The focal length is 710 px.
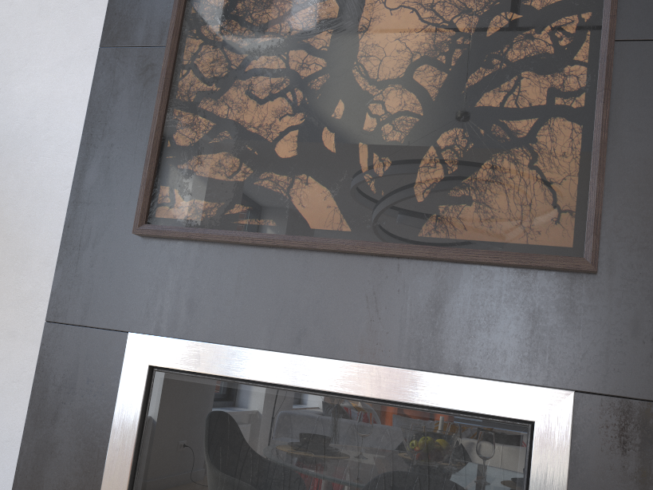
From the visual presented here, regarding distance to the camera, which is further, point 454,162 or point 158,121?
point 158,121

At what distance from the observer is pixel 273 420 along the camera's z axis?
1.55 m

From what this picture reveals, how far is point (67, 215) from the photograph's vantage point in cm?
181

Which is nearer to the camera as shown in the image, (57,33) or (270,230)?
(270,230)

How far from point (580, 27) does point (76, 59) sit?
5.20ft

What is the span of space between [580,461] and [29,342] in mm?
1609

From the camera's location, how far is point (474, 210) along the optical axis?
1.49 meters

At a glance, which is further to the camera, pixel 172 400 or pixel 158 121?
pixel 158 121

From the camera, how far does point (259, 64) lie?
172 cm

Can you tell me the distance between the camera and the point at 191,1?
1.81 meters

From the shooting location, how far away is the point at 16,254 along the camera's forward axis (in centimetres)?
223

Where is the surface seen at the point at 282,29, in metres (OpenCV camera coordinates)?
(-0.11, -0.52, 1.72)

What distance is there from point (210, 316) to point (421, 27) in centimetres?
82

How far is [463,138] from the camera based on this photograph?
1528 millimetres

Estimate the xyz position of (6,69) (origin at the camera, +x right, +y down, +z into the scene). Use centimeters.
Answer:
(-108, -59, 239)

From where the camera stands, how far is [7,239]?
7.38 feet

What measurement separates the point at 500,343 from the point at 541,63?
601 mm

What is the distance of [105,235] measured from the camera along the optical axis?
1764 millimetres

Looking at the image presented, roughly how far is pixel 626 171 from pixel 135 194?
1.13 m

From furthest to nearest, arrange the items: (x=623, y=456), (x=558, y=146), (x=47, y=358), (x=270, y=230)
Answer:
1. (x=47, y=358)
2. (x=270, y=230)
3. (x=558, y=146)
4. (x=623, y=456)

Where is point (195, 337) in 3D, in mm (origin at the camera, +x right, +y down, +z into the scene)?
(-303, 213, 1635)

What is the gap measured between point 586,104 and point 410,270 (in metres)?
0.50

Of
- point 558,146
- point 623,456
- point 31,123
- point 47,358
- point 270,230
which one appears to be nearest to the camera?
point 623,456
